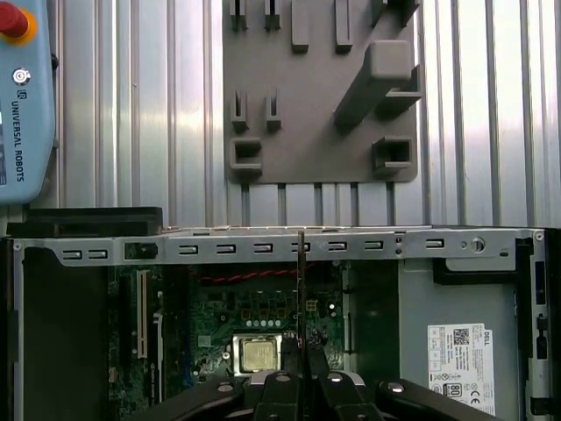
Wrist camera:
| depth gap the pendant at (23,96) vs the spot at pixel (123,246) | 13.3 cm |
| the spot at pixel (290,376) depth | 11.4 cm |
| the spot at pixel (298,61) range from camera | 37.5 cm |
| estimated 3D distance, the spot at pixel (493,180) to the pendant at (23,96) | 49.6 cm |
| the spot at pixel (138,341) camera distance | 34.3 cm |
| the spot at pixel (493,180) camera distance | 38.1 cm |
